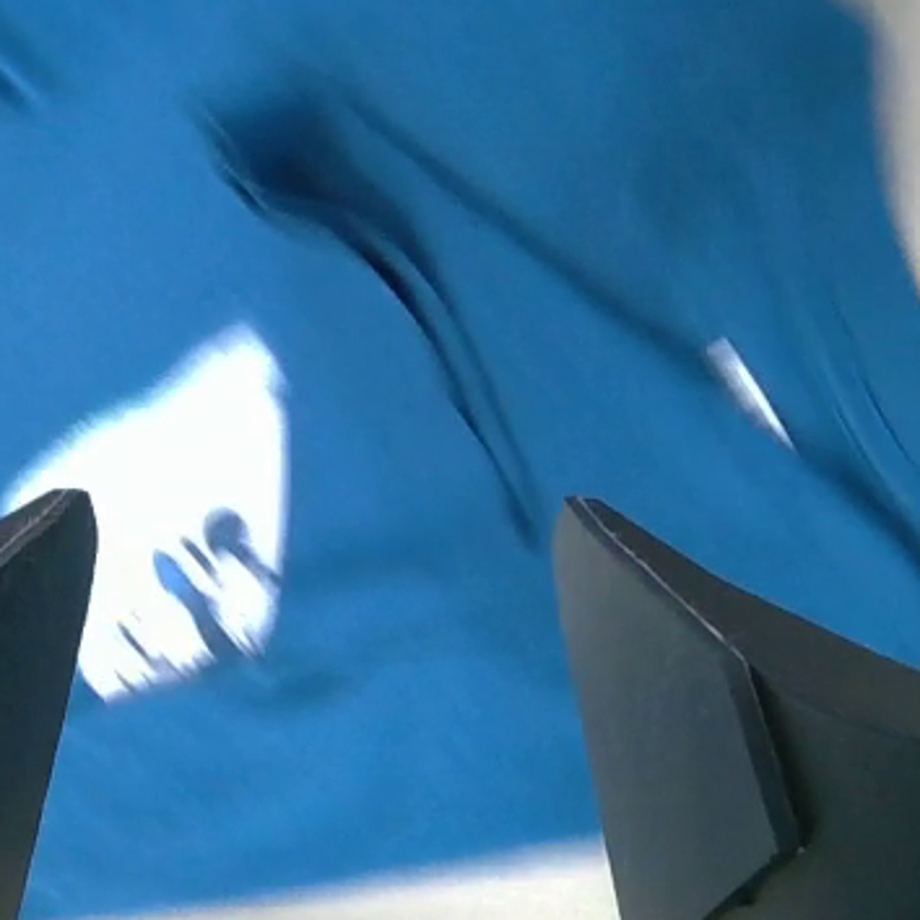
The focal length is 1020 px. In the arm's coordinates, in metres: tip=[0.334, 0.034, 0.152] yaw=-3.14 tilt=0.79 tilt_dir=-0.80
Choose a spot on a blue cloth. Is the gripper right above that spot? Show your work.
Blue cloth: pixel (417, 113)
Spot straight below the gripper: (640, 313)
Error right in the image ≈ -0.064 m
Error up in the image ≈ 0.045 m
Image right, in the arm's axes = (cos(yaw), sin(yaw)) = (cos(-3.14), sin(-3.14)) = (-1.000, -0.002)
Image up, in the arm's axes = (-sin(yaw), cos(yaw)) = (0.002, -1.000)
Move = error right × image right + error up × image up = -0.064 × (-1.000, -0.002) + 0.045 × (0.002, -1.000) = (0.064, -0.045) m
New position = tip + move = (0.334, 0.034) + (0.064, -0.045) = (0.398, -0.011) m
Distance to move = √(0.064² + (-0.045)²) = 0.078 m
Lined up (within 0.02 m)? 0.078 ≥ 0.02, so no
